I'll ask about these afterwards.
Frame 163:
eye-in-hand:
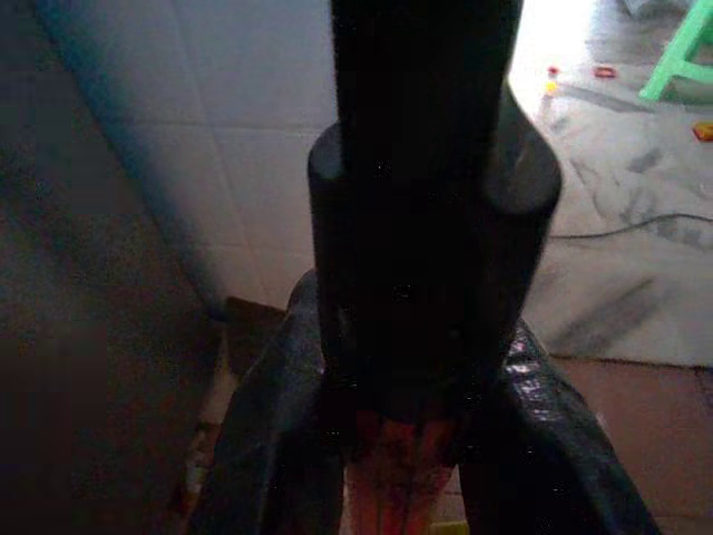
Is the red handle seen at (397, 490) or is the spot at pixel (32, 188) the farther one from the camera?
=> The spot at pixel (32, 188).
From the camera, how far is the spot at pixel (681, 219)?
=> 1.098 m.
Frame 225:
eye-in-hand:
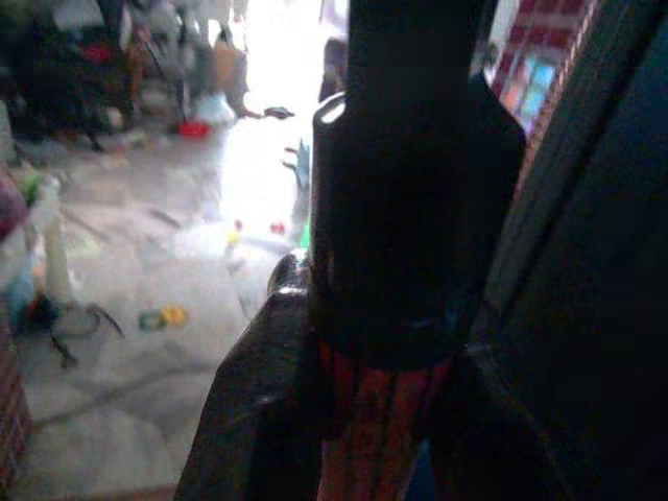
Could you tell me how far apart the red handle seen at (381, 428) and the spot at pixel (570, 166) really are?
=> 0.820 m.
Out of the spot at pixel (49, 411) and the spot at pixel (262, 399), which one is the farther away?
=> The spot at pixel (49, 411).
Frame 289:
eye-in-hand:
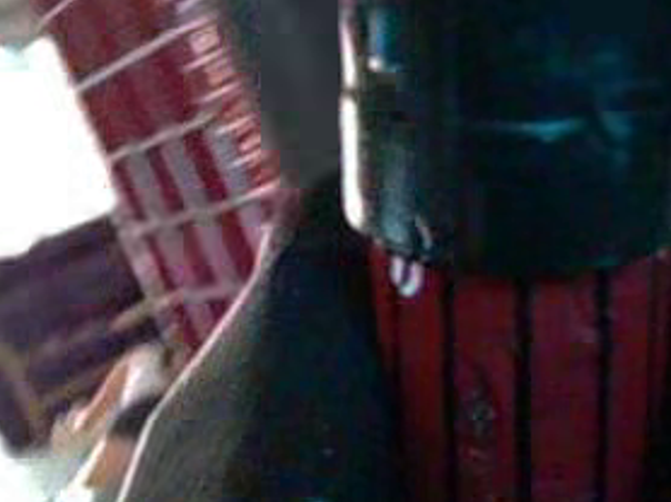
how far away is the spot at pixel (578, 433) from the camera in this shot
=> 0.062 m.
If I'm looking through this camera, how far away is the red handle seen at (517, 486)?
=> 0.064 m.
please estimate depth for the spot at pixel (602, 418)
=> 0.061 m.
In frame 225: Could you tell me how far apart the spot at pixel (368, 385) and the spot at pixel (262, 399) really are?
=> 0.017 m.
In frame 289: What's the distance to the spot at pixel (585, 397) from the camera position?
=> 0.060 m.
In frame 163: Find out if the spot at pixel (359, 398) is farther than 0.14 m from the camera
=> No.
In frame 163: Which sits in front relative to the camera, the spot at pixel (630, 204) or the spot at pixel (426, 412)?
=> The spot at pixel (426, 412).
